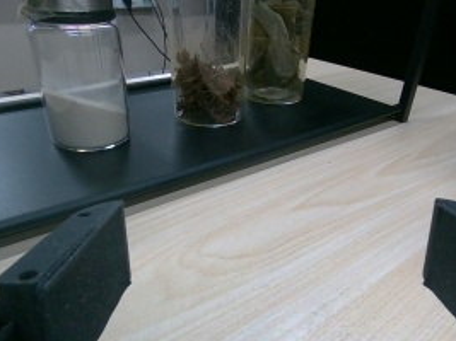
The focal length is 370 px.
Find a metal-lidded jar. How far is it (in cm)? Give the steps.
Location: (67, 11)
Edges: (39, 72), (122, 57)
Size in the image = sqrt((122 - 39)^2 + (72 - 57)^2) = 84 px
True size ≈ 5.4 cm
Distance from the camera = focal length * true size / size in the image = 370 * 5.4 / 84 = 23.8 cm
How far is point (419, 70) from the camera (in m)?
0.35
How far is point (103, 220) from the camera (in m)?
0.09
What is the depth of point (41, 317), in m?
0.06
